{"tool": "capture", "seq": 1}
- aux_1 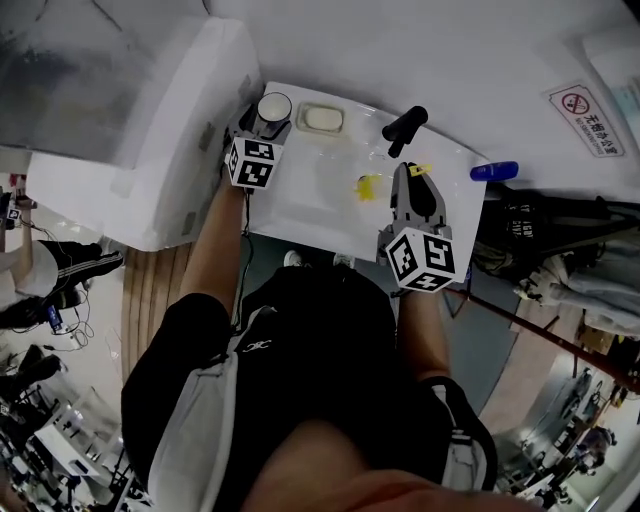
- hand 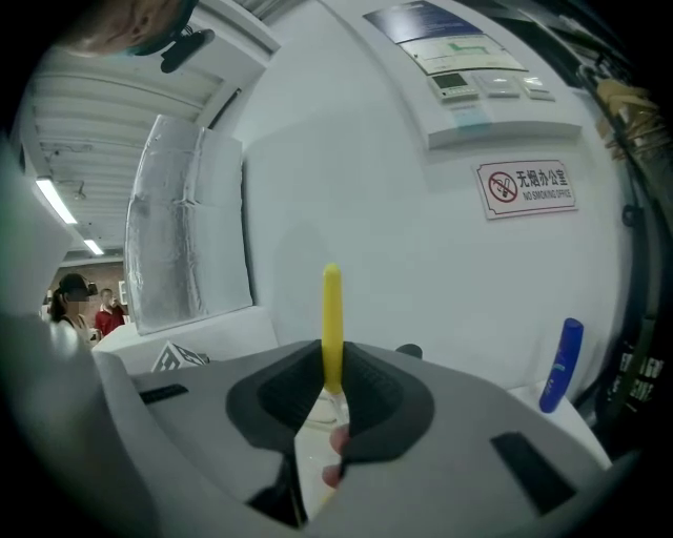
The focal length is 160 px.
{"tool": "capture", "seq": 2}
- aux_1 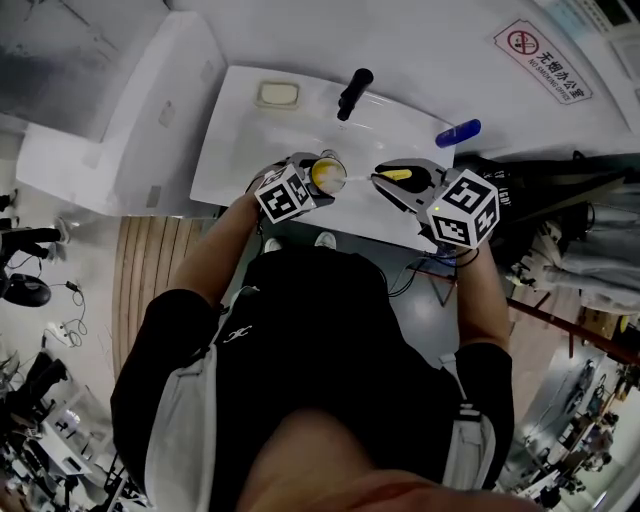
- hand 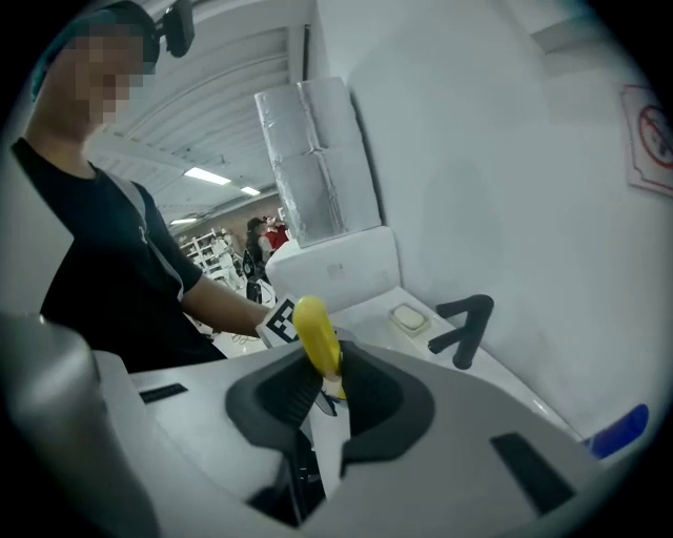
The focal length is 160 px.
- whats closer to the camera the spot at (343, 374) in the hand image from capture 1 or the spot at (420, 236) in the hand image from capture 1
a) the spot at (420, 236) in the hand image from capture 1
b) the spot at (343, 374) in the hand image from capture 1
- b) the spot at (343, 374) in the hand image from capture 1
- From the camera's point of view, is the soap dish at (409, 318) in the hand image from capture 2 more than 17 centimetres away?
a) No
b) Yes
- b) Yes
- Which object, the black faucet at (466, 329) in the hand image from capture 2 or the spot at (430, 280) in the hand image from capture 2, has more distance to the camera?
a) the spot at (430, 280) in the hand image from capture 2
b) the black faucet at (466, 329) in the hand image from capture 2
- a) the spot at (430, 280) in the hand image from capture 2
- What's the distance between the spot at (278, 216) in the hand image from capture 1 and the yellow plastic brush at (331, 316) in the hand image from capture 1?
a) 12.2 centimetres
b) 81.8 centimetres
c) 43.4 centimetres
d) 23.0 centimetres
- c) 43.4 centimetres
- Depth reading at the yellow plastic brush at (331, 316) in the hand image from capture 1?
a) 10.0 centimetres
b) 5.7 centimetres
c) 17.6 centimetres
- a) 10.0 centimetres
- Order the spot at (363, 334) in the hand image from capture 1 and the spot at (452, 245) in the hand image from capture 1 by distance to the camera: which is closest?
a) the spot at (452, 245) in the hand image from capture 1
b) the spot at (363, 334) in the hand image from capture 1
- a) the spot at (452, 245) in the hand image from capture 1
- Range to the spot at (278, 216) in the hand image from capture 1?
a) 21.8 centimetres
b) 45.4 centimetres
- b) 45.4 centimetres
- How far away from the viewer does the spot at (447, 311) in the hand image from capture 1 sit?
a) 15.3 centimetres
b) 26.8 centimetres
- b) 26.8 centimetres
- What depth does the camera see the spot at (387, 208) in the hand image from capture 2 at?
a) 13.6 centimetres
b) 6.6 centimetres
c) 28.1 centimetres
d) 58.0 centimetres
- d) 58.0 centimetres
